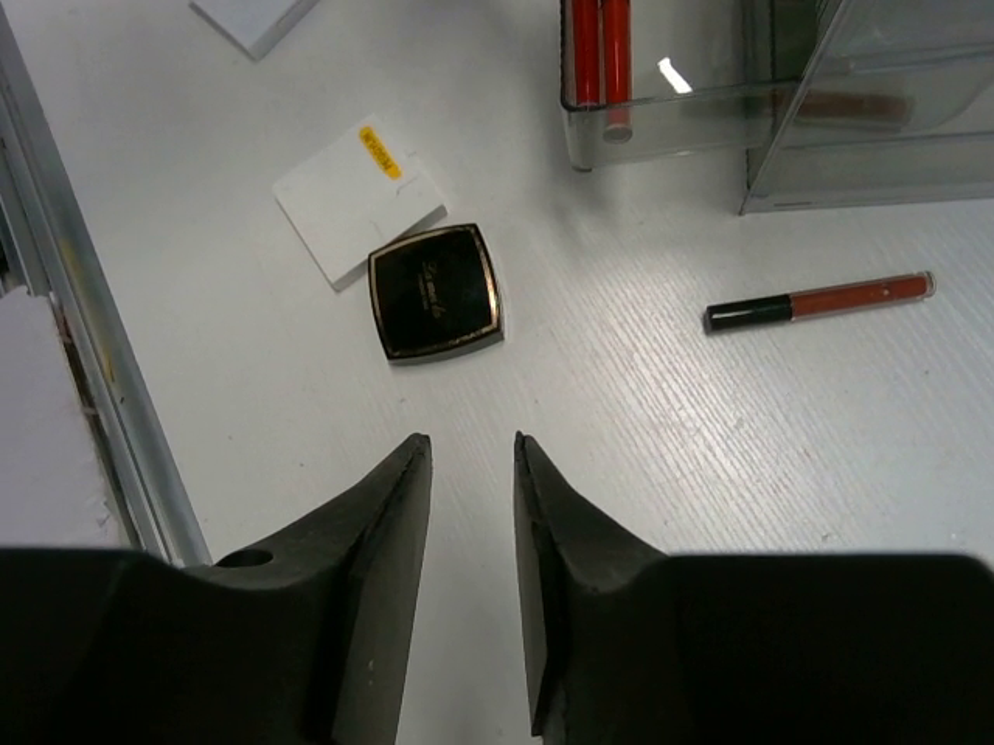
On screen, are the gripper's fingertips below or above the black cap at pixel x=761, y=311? Below
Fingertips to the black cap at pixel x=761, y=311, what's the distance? 20.5 cm
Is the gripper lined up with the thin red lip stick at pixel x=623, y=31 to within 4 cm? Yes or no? No
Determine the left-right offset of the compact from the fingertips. Left by 2.8 cm
